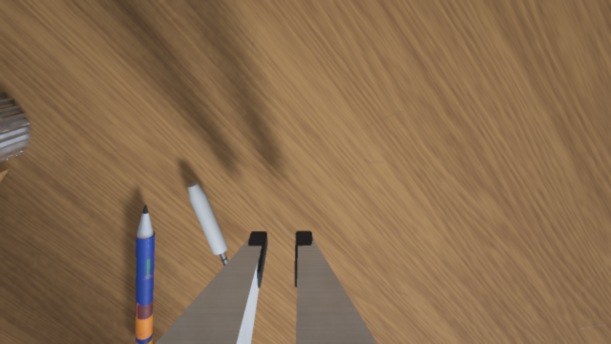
Q1. How far back from the lens is the plug at pixel (208, 221)? Reply in plain English.
A1. I'd estimate 16 centimeters.

Q2. How much distance separates the camera from the spot at (501, 223)? Reply in plain English.
A2. 17 centimeters or so.

Q3. The spot at (243, 228) nearer to the lens than the spot at (8, 343)? Reply YES or NO.
A3. YES

Q4. Of the spot at (56, 298) and the spot at (338, 318), which lies nearer to the camera? Reply in plain English.
A4. It's the spot at (338, 318).

Q5. In this picture, how far from the camera is the pen at pixel (144, 279)? Reply in plain English.
A5. The pen at pixel (144, 279) sits about 18 centimeters away.

Q6. Is the spot at (600, 298) nearer to the point the photo was taken from than the spot at (309, 190)? Reply YES or NO.
A6. NO

